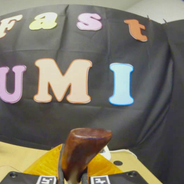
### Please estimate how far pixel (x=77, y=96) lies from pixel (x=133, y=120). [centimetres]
Approximately 41 cm.

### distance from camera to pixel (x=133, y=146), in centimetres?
Approximately 67 cm.

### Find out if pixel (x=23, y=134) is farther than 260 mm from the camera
Yep.

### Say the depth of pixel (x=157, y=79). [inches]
Approximately 28 in.

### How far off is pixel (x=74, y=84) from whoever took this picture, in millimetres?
Approximately 676 mm.

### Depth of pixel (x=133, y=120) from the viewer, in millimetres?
Approximately 675 mm.

